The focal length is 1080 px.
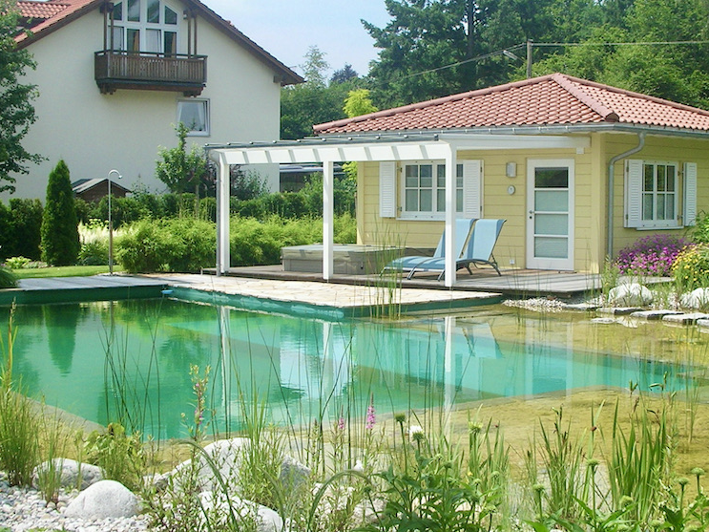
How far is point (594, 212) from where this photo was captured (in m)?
15.1

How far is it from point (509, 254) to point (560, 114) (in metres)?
2.26

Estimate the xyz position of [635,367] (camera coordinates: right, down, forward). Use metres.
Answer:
(2.15, 0.78, 8.19)

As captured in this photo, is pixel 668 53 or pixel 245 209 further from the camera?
pixel 668 53

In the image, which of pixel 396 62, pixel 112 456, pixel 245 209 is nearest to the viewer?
pixel 112 456

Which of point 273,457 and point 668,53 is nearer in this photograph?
point 273,457

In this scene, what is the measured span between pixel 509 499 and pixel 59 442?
279 cm

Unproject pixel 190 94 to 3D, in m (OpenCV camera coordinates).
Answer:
(-4.42, -4.64, 29.46)

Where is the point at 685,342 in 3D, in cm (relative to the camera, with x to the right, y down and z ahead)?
(298, 69, 959)

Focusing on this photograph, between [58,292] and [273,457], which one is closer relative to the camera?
[273,457]

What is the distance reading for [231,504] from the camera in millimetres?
3669

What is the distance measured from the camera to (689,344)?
356 inches

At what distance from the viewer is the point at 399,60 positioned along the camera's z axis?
42094mm

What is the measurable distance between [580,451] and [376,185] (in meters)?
14.1

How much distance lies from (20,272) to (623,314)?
10.1 m

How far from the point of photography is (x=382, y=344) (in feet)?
31.8

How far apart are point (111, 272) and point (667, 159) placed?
28.4 ft

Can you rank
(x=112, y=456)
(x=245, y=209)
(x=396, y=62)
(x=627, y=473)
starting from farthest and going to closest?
(x=396, y=62)
(x=245, y=209)
(x=112, y=456)
(x=627, y=473)

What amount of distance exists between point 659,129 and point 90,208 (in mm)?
12047

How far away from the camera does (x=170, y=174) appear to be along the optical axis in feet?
82.8

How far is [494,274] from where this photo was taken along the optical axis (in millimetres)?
15161

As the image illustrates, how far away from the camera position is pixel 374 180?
59.1 feet

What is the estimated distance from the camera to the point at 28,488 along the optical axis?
4.47 m
